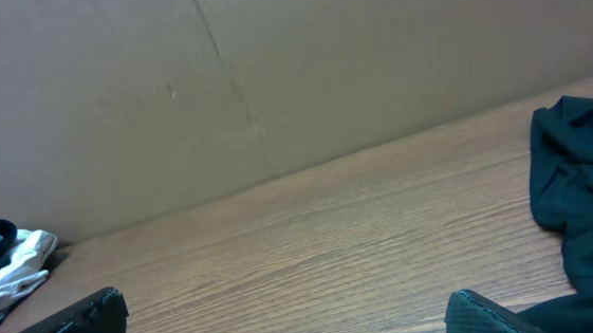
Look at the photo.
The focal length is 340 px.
Measured at the fingertips, my distance to the black garment at (578,129) is 44.2 cm.
